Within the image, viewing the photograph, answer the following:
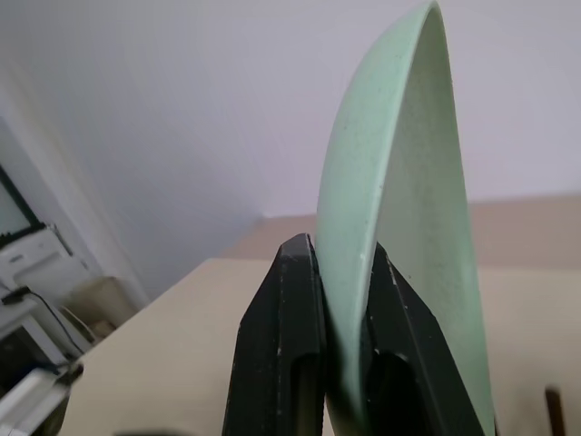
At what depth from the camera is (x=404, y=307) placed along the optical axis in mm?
61

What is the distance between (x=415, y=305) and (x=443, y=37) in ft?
0.372

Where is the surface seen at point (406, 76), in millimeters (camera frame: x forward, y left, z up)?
(64, -22, 25)

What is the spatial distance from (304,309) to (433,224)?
0.410 ft

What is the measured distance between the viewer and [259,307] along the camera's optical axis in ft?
0.212

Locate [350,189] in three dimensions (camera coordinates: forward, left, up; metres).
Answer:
(0.066, -0.012, 0.005)

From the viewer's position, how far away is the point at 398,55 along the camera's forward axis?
6.7 cm

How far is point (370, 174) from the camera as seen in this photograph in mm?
62

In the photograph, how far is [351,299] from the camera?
0.202ft

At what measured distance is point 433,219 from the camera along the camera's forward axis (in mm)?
166

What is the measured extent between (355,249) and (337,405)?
0.092ft

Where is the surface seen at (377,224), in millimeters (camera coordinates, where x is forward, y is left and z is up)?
(61, -16, -1)

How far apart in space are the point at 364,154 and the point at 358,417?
0.045 metres

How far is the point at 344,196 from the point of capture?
0.067 metres

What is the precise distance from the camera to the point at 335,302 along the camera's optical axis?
65 mm

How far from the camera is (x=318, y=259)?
7.2cm
